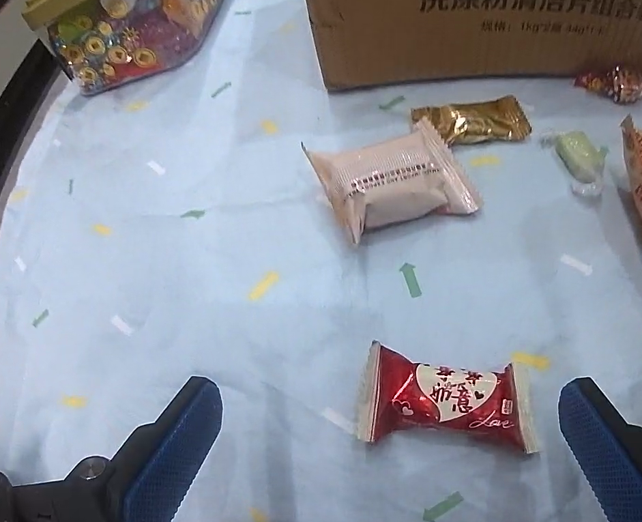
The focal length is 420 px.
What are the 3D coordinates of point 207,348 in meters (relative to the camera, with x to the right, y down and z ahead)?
(-0.049, 0.036, 0.171)

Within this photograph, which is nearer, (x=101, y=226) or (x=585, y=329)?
(x=585, y=329)

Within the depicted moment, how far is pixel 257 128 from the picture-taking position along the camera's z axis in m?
0.221

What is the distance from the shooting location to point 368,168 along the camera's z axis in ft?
0.529

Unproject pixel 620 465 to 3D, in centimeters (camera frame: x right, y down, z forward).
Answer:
(6.0, 4.4, 6.3)

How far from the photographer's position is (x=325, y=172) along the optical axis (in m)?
0.165

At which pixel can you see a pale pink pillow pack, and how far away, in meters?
(395,181), 0.159 meters

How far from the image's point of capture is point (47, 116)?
11.42 inches

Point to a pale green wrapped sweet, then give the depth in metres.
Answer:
(579, 157), 0.164 metres

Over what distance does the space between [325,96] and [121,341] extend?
0.165 m

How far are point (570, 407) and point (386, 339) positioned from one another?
0.252 feet

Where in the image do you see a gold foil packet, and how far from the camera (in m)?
[473,120], 0.183 m

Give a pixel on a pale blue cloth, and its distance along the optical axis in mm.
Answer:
(155, 277), 192 mm

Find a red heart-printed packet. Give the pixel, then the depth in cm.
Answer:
(449, 400), 12.6 cm

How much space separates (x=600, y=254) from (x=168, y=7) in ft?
0.983

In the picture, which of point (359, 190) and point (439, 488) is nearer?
point (439, 488)

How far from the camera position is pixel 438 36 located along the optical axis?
0.181 metres

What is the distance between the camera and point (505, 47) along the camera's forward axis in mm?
183

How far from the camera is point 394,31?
0.179 m

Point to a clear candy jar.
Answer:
[135,4]

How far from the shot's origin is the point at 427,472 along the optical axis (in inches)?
5.18

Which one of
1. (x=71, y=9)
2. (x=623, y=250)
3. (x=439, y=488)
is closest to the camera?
(x=439, y=488)

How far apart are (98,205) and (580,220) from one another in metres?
0.257
